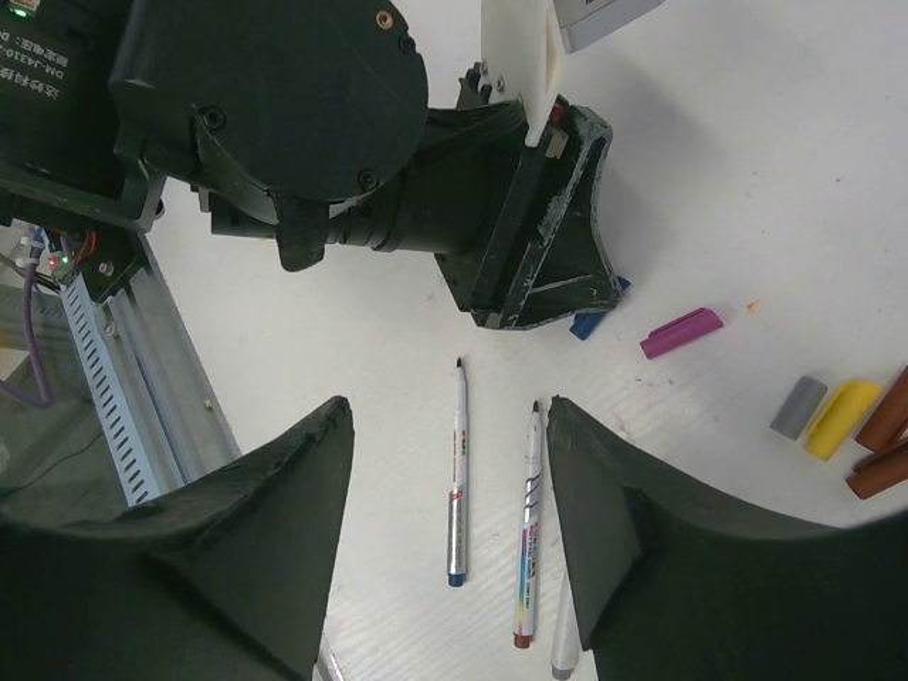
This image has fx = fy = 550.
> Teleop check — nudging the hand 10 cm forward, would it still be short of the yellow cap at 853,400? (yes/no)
no
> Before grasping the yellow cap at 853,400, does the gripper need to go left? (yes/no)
no
